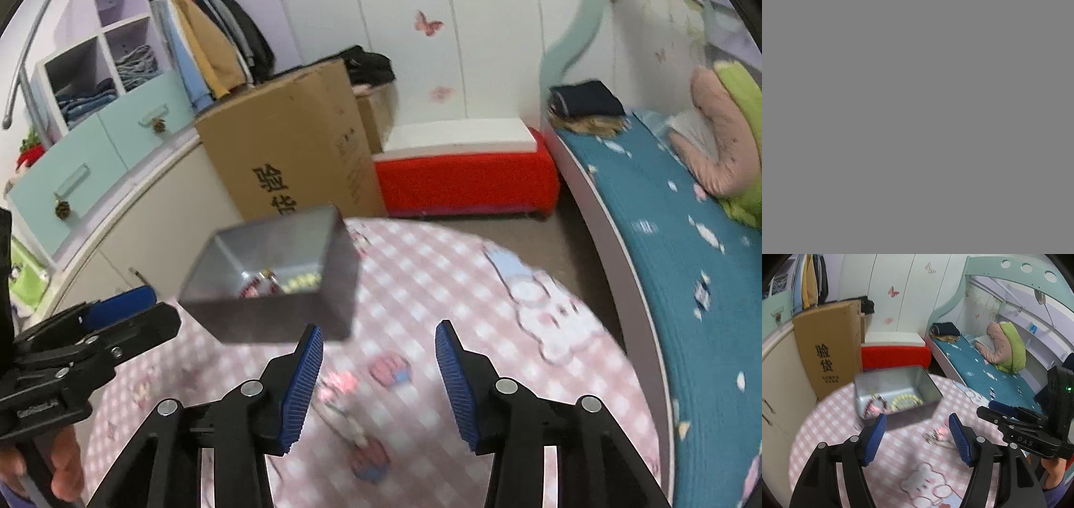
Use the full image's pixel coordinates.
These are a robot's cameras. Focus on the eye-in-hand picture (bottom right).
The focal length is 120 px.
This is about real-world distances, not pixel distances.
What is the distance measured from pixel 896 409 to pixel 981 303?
1.907 m

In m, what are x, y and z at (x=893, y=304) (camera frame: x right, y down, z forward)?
(-0.286, -0.915, 1.134)

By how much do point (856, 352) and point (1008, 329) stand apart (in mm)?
1629

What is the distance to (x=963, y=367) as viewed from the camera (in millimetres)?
1015

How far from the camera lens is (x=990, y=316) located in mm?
1492

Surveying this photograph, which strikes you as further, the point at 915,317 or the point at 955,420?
the point at 915,317

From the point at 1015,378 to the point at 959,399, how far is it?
1.449 meters

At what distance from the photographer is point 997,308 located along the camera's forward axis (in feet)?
4.565

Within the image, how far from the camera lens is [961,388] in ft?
1.127

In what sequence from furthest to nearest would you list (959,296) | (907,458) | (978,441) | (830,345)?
(959,296) > (830,345) > (907,458) > (978,441)

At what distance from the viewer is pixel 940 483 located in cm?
15.5

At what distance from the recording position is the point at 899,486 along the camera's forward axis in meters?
0.142

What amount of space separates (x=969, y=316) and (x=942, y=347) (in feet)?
2.618

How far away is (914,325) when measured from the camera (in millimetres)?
1406

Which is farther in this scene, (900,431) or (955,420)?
(900,431)

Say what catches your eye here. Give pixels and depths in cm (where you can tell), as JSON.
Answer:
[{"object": "pale yellow beaded bracelet", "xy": [906, 401]}, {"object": "open grey rectangular metal tin", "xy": [924, 382], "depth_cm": 26.3}, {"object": "pink checked cloth", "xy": [826, 429], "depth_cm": 17.5}]

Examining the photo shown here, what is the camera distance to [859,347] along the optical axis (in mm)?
867

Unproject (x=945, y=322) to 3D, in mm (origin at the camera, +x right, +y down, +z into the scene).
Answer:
(362, -851, 1447)
